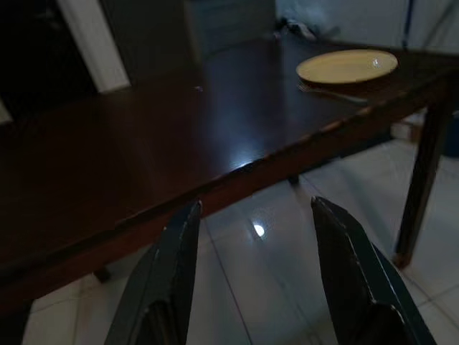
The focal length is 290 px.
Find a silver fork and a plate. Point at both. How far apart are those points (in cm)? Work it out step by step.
Silver fork: pixel (306, 89), depth ≈ 57.5 cm
Plate: pixel (333, 61), depth ≈ 70.3 cm
Gap in the image plane ≈ 14.3 cm
Depth gap = 70.3 - 57.5 = 12.8 cm
Distance = sqrt(gap in the image plane^2 + depth gap^2) = sqrt(14.3^2 + 12.8^2) = 19.2 cm
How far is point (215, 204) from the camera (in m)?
0.39
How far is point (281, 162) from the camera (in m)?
0.42
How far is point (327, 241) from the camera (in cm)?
9.4
